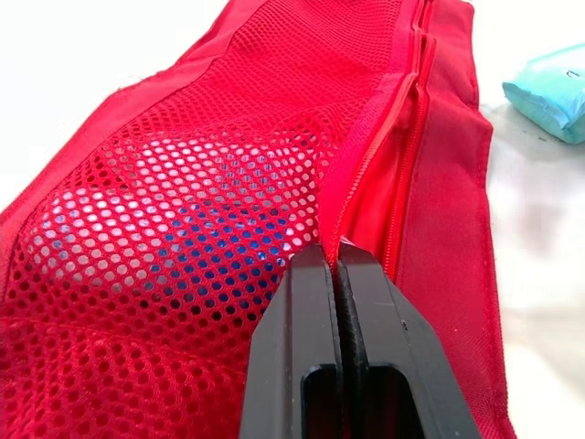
How far into the scene is the surface at (238,171), counting from the camera?
Answer:
11.9 cm
i need the depth for the surface at (430,202)
Answer:
13.2 cm
Estimate how far the surface at (430,202) lies from the surface at (238,171) in the physical scene.
Answer:
7.1 cm
Give an estimate of the distance between the surface at (372,16) and the surface at (500,306).
Answer:
15.7 cm
